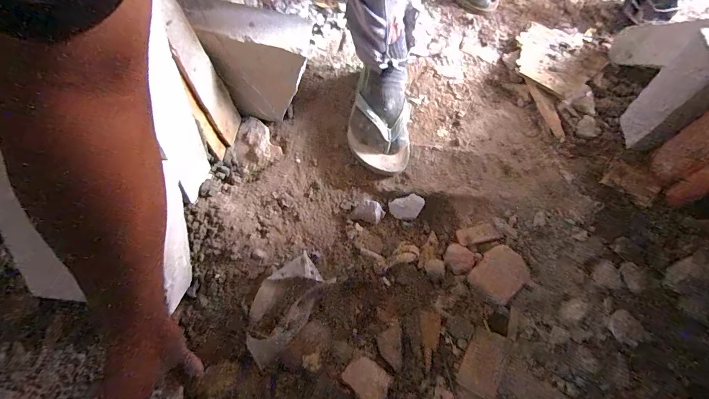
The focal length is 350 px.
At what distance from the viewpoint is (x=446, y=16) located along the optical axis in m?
0.83

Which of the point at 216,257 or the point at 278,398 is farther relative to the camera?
the point at 216,257

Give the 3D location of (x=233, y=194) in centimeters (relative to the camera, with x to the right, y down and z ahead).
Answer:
(-21.7, -1.0, 61.9)

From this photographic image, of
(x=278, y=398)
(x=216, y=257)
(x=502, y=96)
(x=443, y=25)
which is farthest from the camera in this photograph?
(x=443, y=25)

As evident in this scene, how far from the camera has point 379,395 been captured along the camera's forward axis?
1.656 ft

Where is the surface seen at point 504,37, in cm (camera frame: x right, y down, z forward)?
(34.7, -37.5, 80.3)

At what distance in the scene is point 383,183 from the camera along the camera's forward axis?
0.62 meters

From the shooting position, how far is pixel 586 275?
570 millimetres

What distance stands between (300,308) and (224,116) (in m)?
0.35

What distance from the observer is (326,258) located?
58.4cm

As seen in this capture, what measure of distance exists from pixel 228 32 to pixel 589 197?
65.0cm

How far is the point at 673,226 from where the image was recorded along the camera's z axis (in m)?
0.56

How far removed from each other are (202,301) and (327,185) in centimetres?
27.9

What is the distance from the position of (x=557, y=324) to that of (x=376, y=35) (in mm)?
546

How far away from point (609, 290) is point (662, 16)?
642 millimetres

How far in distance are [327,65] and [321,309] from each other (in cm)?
51.1

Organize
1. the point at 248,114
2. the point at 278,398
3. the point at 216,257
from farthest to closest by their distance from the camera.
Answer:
the point at 248,114 → the point at 216,257 → the point at 278,398

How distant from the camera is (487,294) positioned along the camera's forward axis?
0.56m

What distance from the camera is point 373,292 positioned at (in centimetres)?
56.5

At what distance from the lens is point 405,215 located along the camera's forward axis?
0.61 metres

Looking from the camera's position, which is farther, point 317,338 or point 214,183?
point 214,183

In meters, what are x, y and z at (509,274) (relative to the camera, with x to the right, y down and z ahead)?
(0.255, 0.123, 0.569)

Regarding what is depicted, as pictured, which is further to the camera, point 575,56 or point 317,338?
point 575,56
